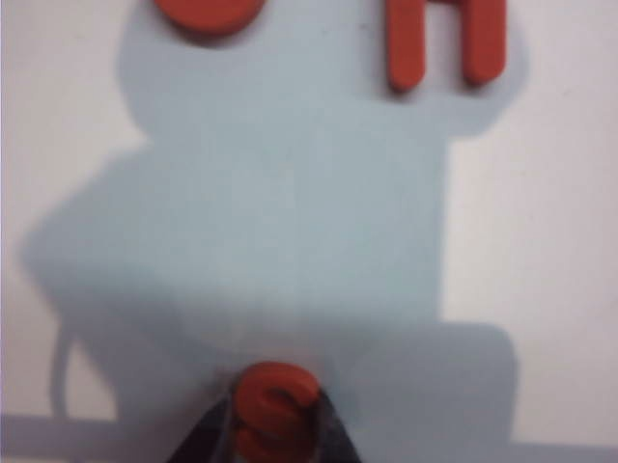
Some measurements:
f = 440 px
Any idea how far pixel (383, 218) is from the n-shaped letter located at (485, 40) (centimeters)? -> ~3.8 centimeters.
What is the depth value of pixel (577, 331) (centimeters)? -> ~9.2 centimeters.
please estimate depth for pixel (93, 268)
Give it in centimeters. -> ~9.7 centimeters.
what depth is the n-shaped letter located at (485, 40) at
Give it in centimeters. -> ~8.0 centimeters.
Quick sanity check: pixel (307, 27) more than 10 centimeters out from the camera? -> No.
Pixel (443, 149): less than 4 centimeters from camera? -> No.
